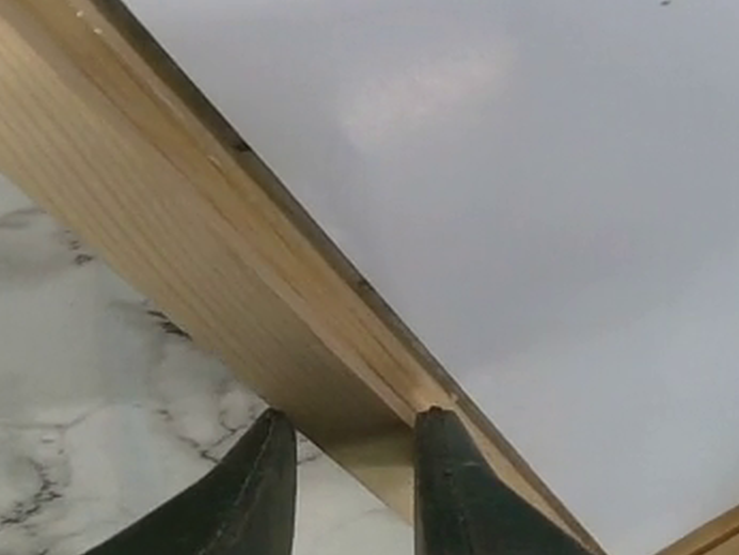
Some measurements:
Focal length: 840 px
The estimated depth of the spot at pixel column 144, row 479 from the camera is 166 millimetres.
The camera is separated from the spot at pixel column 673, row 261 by 167 millimetres.
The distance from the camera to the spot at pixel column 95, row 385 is 151 millimetres.
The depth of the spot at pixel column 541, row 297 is 165 millimetres.
